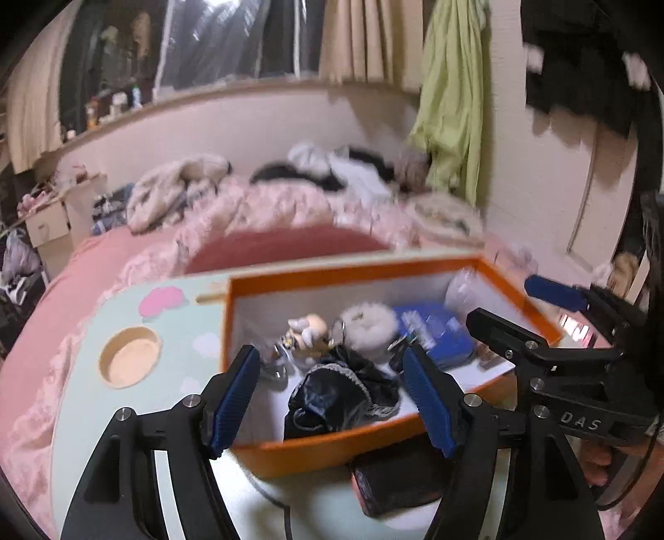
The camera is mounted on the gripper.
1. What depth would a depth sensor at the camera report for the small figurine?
0.175 metres.
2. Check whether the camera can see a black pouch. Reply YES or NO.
YES.
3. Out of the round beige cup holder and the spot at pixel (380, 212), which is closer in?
The round beige cup holder.
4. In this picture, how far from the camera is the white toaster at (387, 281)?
Not in frame.
